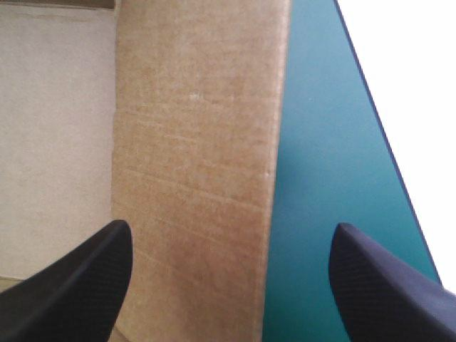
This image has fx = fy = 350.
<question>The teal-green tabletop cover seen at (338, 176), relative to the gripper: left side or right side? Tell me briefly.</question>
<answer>Looks like right.</answer>
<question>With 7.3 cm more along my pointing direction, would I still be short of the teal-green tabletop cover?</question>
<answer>yes</answer>
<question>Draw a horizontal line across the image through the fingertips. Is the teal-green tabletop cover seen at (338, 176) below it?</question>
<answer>No.</answer>
